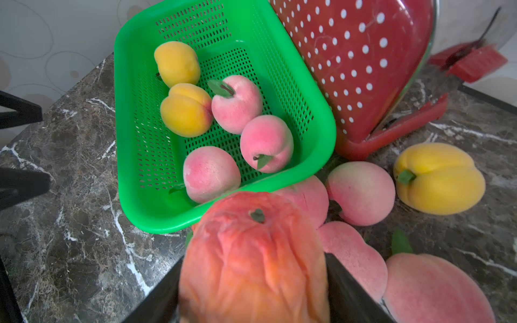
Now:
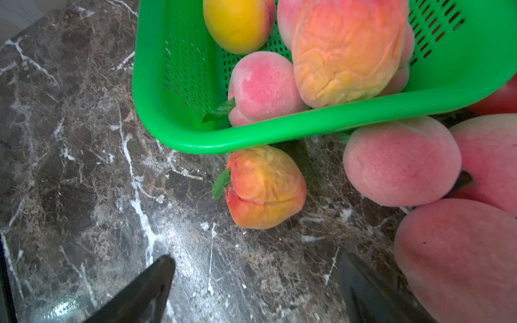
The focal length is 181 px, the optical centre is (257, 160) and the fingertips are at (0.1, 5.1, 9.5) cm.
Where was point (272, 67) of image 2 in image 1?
[203, 165]
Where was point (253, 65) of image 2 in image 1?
[192, 164]
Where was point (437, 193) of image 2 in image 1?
[321, 220]
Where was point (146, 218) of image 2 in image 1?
[141, 275]
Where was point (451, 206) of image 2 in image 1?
[334, 227]
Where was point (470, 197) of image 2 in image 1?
[341, 218]
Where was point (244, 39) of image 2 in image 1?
[193, 131]
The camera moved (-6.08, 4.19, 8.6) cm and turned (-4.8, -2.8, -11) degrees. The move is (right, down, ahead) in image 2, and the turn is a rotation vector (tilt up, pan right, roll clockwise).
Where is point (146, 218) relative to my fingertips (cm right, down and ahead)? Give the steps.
In image 1: (141, 275)
Lens distortion: small, but non-square pixels can throw off triangulation
Depth ~ 20.8 cm
Right of the camera ~ -12.7 cm
Down from the camera ~ 6.3 cm
From the fingertips = (right, down, depth) - fingertips = (-12.7, 6.3, 20.8) - (0.1, 5.1, 9.5) = (-12.8, 1.2, 11.3) cm
Is that point where the fingertips would close? no
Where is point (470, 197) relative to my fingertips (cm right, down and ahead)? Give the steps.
In image 1: (341, 218)
Lens distortion: small
With the camera's turn undone = (341, 218) rotated by (4.8, 2.8, 11) degrees = (338, 218)
Disparity in x = 338 - 470 = -132 px
Pixels from centre = 338 - 257 = 81 px
Depth = (focal length * move right - pixels from centre * move ahead) / disparity = (181 * (-6.08) - 81 * 8.6) / (-132) = (-1100.48 - 696.6) / (-132) = -1797.08 / (-132) = 13.6 cm
Right of the camera = (x - centre x) * depth / focal length = (470 - 257) * 13.6 / 181 = 16.0 cm
Down from the camera = (y - centre y) * depth / focal length = (197 - 160) * 13.6 / 181 = 2.8 cm
From the fingertips = (right, down, depth) - fingertips = (16.0, 2.8, 13.6) - (0.1, 5.1, 9.5) = (15.9, -2.3, 4.1) cm
Is that point where the fingertips would close? no
